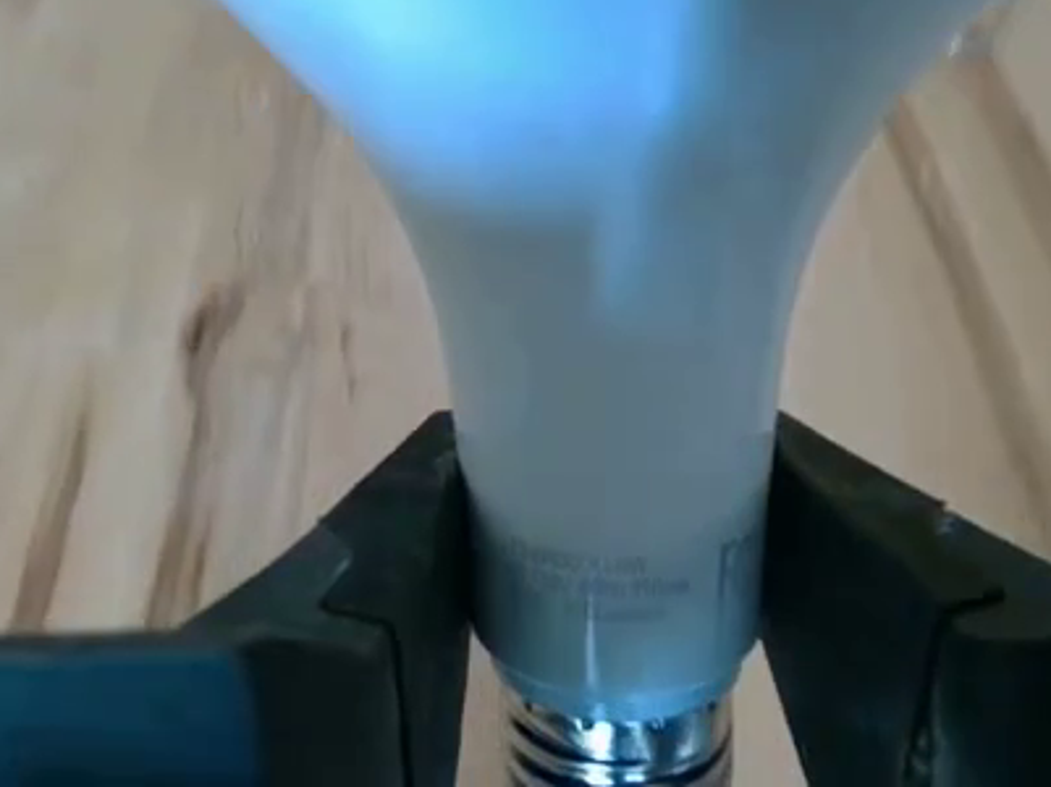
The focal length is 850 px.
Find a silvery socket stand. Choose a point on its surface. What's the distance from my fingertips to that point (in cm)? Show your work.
Where the fingertips would meet: at (601, 458), depth ≈ 10.9 cm
Silvery socket stand: at (564, 748), depth ≈ 8.7 cm
Ahead = object depth - fingertip depth = 8.7 - 10.9 = -2.2 cm
Right of the fingertips ≈ -0.6 cm
Down from the fingertips ≈ 2.6 cm
Distance = sqrt(ahead^2 + right^2 + down^2) = sqrt((-2.2)^2 + (-0.6)^2 + 2.6^2) = 3.5 cm
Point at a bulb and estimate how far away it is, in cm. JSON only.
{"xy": [611, 30], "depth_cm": 5.7}
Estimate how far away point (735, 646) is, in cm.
8.6
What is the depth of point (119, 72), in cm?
32.8
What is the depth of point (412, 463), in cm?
8.7
